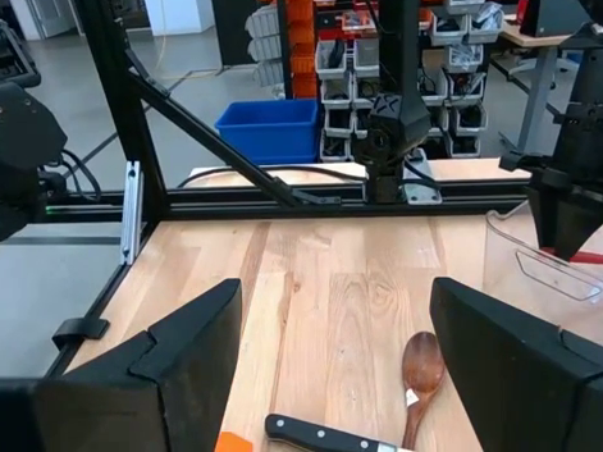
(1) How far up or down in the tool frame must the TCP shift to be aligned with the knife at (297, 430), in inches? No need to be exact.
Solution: The up/down move of the end effector in its own frame that lines it up with the knife at (297, 430) is 9 in down.
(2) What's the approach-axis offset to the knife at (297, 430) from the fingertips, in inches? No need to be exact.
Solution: To be level with the knife at (297, 430), the gripper must still advance 7 in.
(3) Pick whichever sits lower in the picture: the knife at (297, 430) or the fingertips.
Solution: In the picture, the knife at (297, 430) appears lower than the fingertips.
